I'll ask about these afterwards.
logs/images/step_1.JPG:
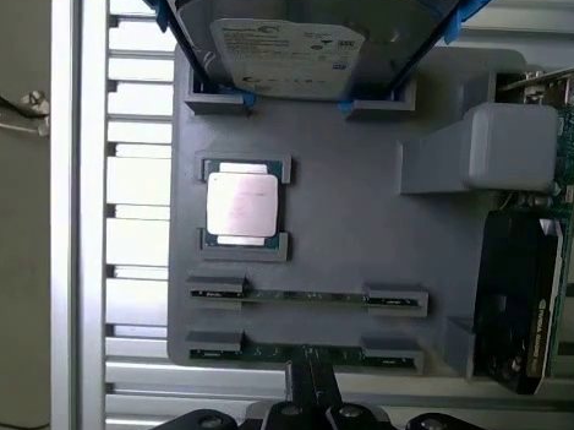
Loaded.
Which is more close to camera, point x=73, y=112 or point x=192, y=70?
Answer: point x=192, y=70
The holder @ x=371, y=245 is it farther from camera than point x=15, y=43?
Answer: no
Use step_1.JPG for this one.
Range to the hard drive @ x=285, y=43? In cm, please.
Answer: 20.2 cm
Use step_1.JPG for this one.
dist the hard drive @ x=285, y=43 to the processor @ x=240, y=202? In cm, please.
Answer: 11.2 cm
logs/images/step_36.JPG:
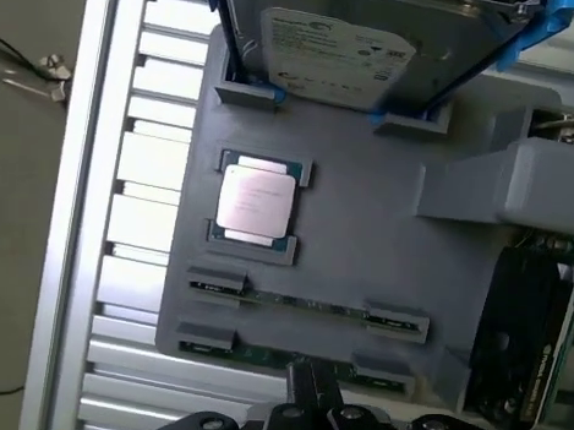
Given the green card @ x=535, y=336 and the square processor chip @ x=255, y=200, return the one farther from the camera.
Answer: the square processor chip
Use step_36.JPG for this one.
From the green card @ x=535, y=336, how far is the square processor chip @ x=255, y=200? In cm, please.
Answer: 16.3 cm
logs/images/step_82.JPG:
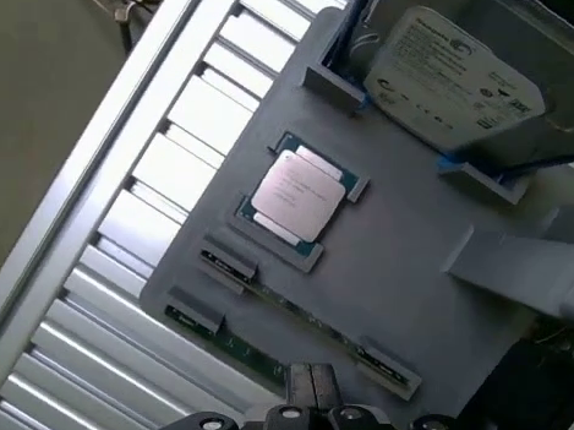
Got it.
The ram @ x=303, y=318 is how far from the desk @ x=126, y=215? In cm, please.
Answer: 12.2 cm
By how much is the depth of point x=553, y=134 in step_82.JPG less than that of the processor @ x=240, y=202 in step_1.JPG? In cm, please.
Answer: 10.7 cm
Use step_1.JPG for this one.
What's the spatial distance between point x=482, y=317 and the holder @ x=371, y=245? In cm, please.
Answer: 7.7 cm
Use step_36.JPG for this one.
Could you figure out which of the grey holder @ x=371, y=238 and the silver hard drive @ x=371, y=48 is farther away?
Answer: the grey holder
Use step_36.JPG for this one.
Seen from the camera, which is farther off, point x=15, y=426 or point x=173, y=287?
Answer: point x=15, y=426
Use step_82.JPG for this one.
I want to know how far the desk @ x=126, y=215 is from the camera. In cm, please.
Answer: 28.6 cm
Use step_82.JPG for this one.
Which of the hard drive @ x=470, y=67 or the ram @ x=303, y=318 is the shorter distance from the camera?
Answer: the hard drive
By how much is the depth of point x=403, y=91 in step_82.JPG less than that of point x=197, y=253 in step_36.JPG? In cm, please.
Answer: 6.8 cm
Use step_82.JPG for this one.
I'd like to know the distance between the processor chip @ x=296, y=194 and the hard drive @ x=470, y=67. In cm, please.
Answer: 11.8 cm
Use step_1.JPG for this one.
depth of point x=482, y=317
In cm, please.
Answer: 27.7 cm
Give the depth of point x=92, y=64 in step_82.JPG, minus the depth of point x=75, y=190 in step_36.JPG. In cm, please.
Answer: 80.8 cm
